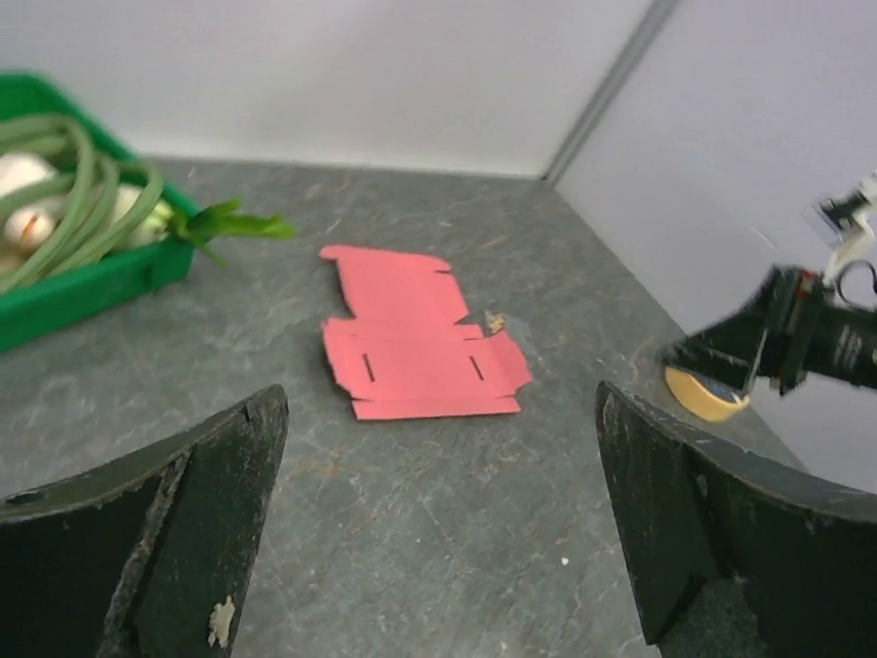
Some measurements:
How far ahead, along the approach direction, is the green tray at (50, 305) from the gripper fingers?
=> 17.5 cm
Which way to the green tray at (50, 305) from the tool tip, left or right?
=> left
